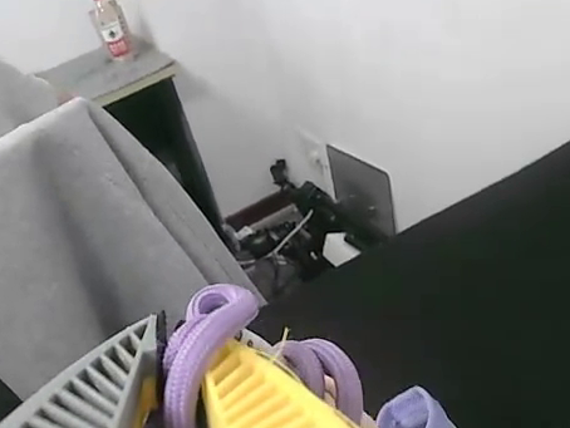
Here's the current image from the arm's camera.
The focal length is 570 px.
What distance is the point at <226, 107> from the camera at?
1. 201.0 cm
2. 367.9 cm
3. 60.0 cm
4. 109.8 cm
1. 201.0 cm
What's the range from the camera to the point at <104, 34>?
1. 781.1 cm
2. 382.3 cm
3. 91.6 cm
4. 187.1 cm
4. 187.1 cm
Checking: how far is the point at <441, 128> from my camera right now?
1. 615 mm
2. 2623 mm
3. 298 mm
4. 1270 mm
4. 1270 mm
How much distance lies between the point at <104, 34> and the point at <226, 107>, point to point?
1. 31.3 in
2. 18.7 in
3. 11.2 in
2. 18.7 in
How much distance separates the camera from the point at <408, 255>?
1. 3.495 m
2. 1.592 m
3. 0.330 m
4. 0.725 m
4. 0.725 m
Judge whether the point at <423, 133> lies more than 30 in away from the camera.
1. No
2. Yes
2. Yes
